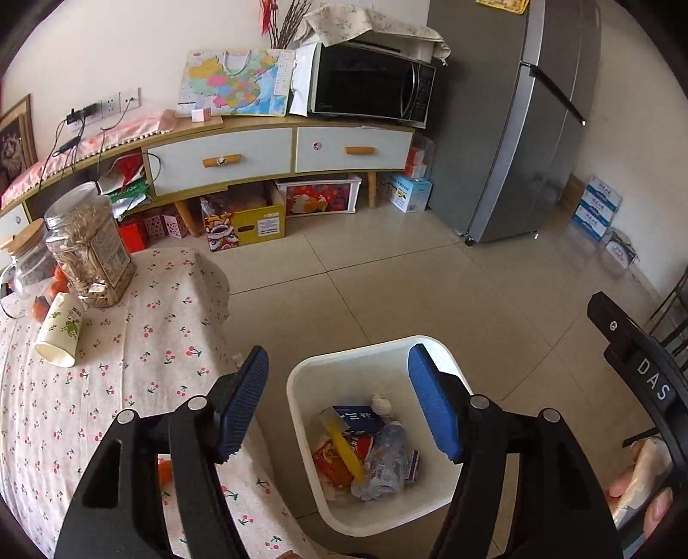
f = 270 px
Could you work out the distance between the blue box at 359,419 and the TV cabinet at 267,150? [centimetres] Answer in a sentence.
A straight line from the blue box at 359,419 to the TV cabinet at 267,150 would be 78.9 cm long.
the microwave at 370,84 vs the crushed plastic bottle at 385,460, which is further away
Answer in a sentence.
Of the microwave at 370,84 and the crushed plastic bottle at 385,460, the more distant from the viewpoint is the microwave.
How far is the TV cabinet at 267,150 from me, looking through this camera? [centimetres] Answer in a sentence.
Relative to the camera, the TV cabinet at 267,150 sits at a depth of 75.1 cm.
